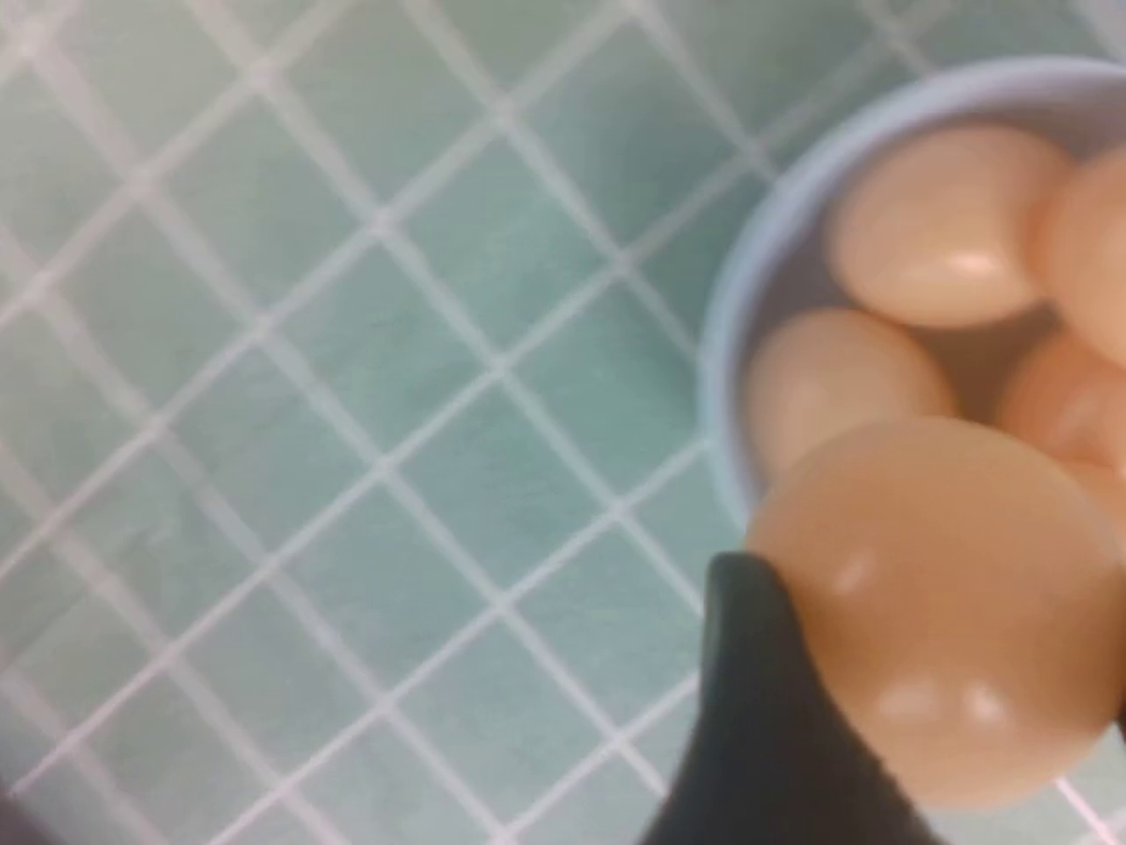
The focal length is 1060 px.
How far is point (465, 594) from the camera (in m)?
0.280
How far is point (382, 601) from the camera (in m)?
0.283
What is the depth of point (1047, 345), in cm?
22.7
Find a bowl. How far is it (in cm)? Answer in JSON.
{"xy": [1065, 97], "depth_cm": 21.2}
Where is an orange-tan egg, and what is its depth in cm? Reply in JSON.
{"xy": [838, 370], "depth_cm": 22.1}
